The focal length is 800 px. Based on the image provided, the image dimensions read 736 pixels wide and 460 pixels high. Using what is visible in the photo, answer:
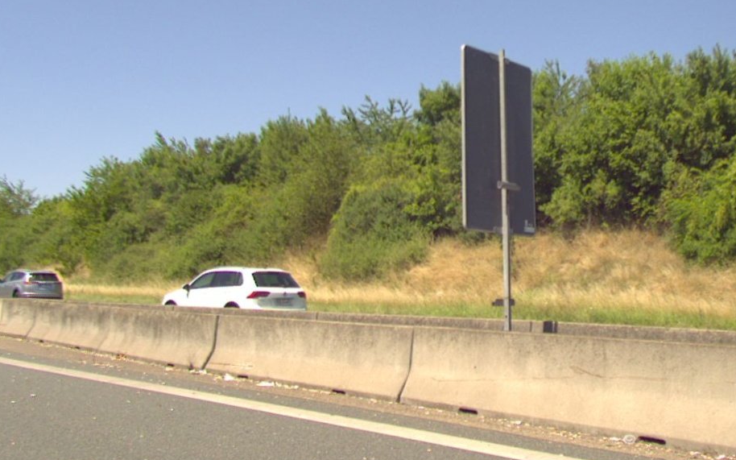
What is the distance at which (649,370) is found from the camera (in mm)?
6419

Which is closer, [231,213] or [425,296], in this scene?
[425,296]

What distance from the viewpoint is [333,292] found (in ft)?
55.1

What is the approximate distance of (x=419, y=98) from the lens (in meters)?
56.5

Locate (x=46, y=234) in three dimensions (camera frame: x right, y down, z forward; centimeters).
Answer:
(-2944, 52, 7750)

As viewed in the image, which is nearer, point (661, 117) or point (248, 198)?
point (661, 117)

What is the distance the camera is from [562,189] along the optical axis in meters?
37.2

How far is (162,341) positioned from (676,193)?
26119mm

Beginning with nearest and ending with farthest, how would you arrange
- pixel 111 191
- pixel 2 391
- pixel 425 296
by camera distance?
pixel 2 391
pixel 425 296
pixel 111 191

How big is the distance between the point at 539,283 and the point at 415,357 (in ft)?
88.0

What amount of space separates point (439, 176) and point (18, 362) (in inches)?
1277

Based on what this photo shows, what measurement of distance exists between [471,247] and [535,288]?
678 centimetres

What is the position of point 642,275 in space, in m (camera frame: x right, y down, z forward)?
(11.22, 1.81, 31.76)

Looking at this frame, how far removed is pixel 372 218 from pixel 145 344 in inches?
1256

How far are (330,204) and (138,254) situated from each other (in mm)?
18171

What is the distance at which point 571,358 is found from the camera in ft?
23.1

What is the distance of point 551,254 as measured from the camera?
3661 cm

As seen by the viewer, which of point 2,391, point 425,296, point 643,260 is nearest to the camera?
point 2,391

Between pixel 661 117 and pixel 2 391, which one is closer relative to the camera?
pixel 2 391

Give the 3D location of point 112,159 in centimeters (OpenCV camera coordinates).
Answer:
(-2170, -583, 7153)

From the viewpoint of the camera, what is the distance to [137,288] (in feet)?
184

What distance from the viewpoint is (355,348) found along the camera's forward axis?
30.5ft

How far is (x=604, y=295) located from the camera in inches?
1171
